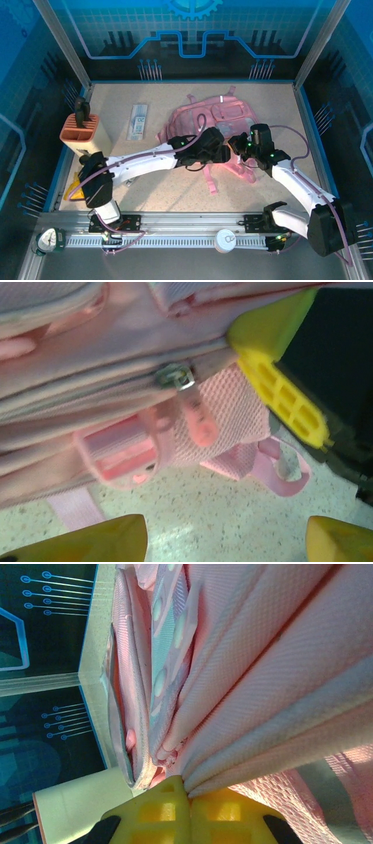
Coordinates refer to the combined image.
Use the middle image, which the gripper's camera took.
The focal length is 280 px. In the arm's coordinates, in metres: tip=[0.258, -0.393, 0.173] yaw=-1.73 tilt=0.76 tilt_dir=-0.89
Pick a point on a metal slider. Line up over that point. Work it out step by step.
Metal slider: pixel (176, 377)
Where the gripper would land: (125, 481)
Offset right in the picture ≈ -0.008 m (measured in the arm's xy plane; from this camera angle, the point appears right of the landing spot)
Offset up in the picture ≈ 0.057 m
Picture right, in the arm's axes = (cos(yaw), sin(yaw)) = (cos(-1.73), sin(-1.73)) = (-0.159, -0.987)
Picture up, in the arm's axes = (-sin(yaw), cos(yaw)) = (0.987, -0.159)
Move = offset right × picture right + offset up × picture up = -0.008 × (-0.159, -0.987) + 0.057 × (0.987, -0.159) = (0.058, -0.001) m
New position = tip + move = (0.258, -0.393) + (0.058, -0.001) = (0.316, -0.394) m
Length of the move = √(0.058² + (-0.001)²) = 0.058 m
Already lined up (within 0.02 m)? 0.058 ≥ 0.02, so no
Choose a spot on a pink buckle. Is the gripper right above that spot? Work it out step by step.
Pink buckle: pixel (123, 461)
Where the gripper would land: (125, 481)
Offset right in the picture ≈ -0.024 m
Offset up in the picture ≈ 0.022 m
Picture right, in the arm's axes = (cos(yaw), sin(yaw)) = (cos(-1.73), sin(-1.73)) = (-0.159, -0.987)
Picture up, in the arm's axes = (-sin(yaw), cos(yaw)) = (0.987, -0.159)
Move = offset right × picture right + offset up × picture up = -0.024 × (-0.159, -0.987) + 0.022 × (0.987, -0.159) = (0.026, 0.020) m
New position = tip + move = (0.258, -0.393) + (0.026, 0.020) = (0.284, -0.373) m
Length of the move = √(0.026² + 0.020²) = 0.033 m
Lined up (within 0.02 m)? 0.033 ≥ 0.02, so no
